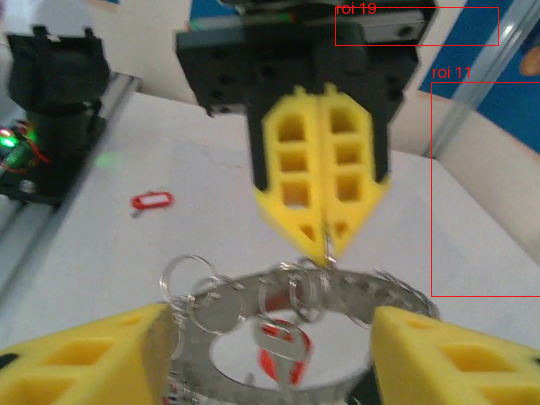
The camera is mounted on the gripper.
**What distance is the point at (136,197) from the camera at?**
394 millimetres

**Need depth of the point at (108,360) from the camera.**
63 millimetres

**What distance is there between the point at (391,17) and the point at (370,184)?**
66 millimetres

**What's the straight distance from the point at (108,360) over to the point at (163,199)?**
353 millimetres

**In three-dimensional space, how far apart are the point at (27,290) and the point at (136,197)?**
150 millimetres

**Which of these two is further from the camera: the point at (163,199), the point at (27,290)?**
the point at (163,199)

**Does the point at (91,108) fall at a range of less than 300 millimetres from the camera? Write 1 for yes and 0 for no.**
0

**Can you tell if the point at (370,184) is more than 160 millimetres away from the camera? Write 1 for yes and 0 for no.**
0

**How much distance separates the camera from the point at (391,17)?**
127 millimetres

